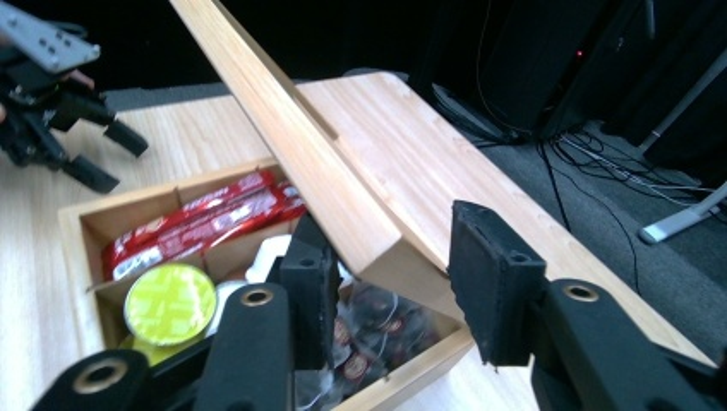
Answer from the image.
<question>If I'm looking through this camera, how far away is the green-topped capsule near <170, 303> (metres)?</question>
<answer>0.243 metres</answer>
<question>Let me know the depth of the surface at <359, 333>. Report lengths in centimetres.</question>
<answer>25.9 centimetres</answer>
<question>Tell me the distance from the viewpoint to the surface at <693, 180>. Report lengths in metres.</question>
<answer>1.762 metres</answer>
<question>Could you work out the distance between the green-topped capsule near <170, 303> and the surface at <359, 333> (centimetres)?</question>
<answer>12.7 centimetres</answer>
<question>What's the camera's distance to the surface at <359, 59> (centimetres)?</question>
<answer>158.2 centimetres</answer>
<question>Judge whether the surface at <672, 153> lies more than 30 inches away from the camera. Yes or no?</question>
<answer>Yes</answer>
